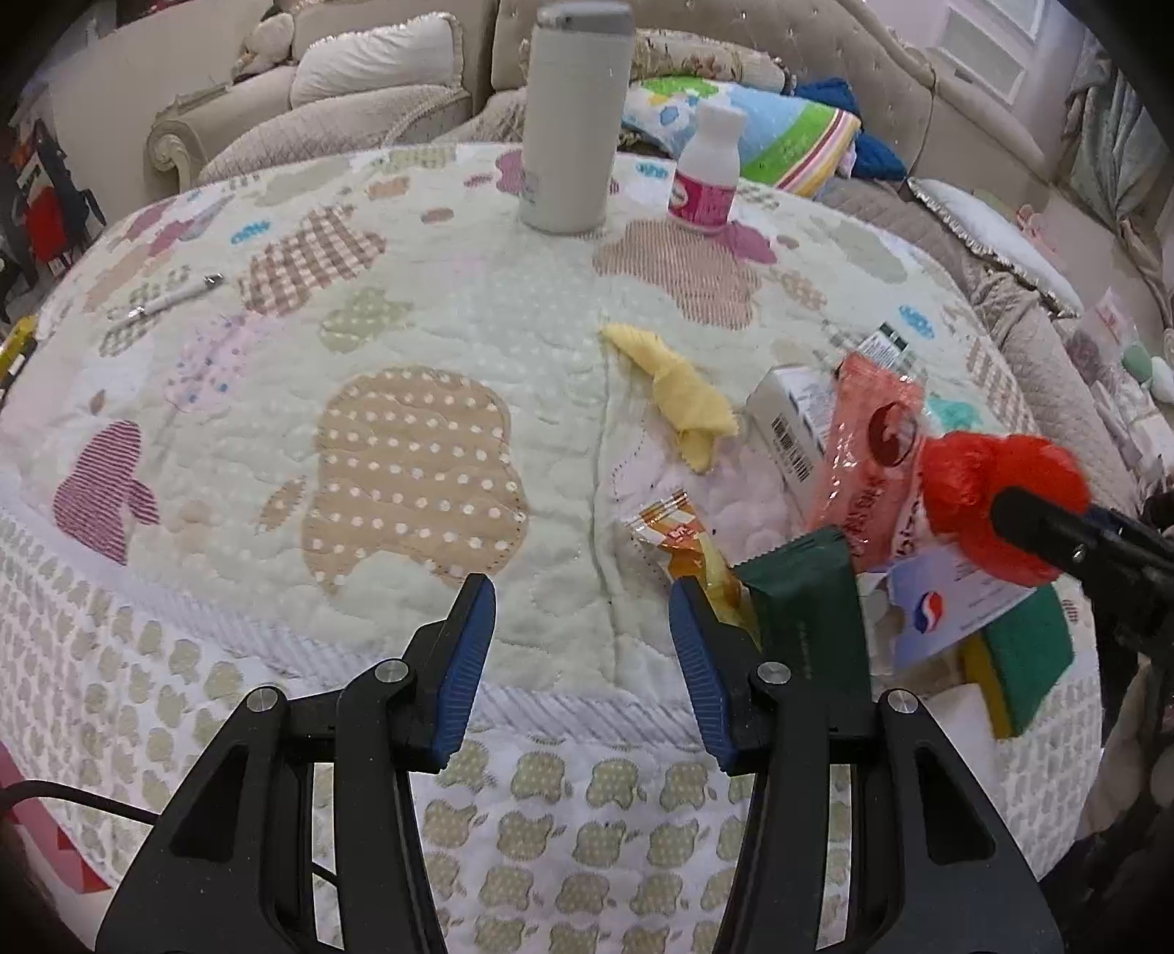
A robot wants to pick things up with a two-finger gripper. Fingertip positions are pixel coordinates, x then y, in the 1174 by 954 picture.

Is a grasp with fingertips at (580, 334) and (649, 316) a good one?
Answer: No

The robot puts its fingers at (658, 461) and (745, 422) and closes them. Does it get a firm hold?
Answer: No

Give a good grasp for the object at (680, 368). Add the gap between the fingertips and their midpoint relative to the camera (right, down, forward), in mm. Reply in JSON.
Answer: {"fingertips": [[609, 408], [728, 379]], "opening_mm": 68, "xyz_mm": [44, -42, 211]}

